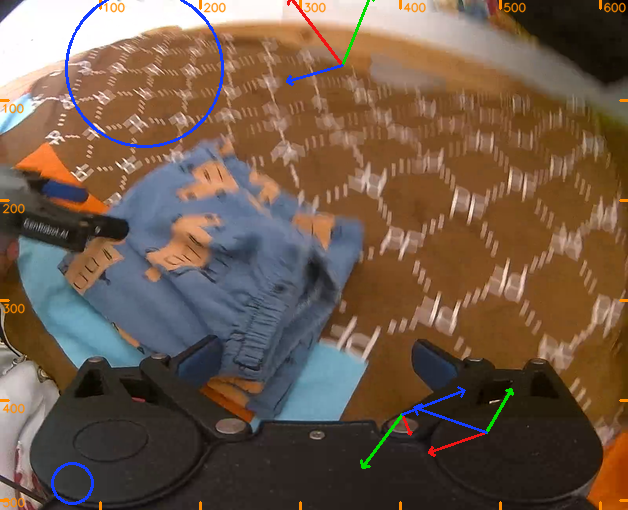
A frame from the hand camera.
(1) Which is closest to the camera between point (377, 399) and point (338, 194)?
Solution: point (377, 399)
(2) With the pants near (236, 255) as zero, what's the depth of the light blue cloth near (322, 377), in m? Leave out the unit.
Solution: -0.032
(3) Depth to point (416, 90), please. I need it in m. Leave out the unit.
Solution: 0.388
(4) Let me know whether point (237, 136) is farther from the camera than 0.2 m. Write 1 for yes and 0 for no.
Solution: 1
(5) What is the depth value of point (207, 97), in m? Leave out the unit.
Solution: 0.388
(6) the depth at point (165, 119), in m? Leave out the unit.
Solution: 0.348
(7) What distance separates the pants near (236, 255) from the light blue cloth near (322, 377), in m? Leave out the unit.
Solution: 0.097
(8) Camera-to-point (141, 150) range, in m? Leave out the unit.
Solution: 0.321
